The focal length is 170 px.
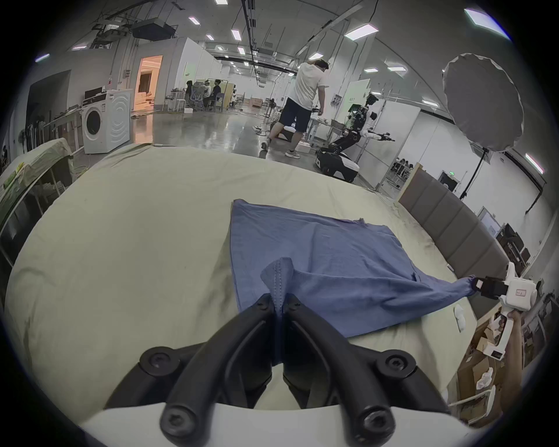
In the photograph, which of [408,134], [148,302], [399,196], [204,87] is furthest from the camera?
[204,87]

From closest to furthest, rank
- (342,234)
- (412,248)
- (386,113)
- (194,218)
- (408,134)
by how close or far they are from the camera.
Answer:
(194,218) < (342,234) < (412,248) < (408,134) < (386,113)

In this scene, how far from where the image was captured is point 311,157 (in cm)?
309.3

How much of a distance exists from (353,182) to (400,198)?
5.532 feet

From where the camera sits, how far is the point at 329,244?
0.441m

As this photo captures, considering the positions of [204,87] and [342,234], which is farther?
[204,87]

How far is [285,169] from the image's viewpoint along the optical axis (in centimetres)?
81.8

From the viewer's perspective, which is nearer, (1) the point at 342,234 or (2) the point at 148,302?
(2) the point at 148,302

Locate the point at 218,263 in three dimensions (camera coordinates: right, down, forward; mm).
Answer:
(-120, 78, 307)

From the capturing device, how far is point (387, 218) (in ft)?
2.557

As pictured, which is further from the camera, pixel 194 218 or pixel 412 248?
pixel 412 248

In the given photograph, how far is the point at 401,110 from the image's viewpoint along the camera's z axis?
75.67 inches

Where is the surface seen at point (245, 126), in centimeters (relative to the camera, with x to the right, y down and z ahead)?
(-90.6, -264.0, 388.7)

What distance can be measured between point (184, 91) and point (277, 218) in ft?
22.083

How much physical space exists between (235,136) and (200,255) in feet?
10.304

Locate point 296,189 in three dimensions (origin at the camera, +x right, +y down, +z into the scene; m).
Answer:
(0.069, -0.146, 0.672)

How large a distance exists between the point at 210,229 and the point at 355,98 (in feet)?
13.732

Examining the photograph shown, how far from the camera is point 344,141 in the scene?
2.273 m

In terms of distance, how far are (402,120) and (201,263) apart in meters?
3.350

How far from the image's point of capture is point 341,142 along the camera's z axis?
7.511 ft

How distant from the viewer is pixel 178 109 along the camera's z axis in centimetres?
399.9

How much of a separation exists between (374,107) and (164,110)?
21.237 ft

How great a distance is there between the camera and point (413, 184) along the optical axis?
995 mm
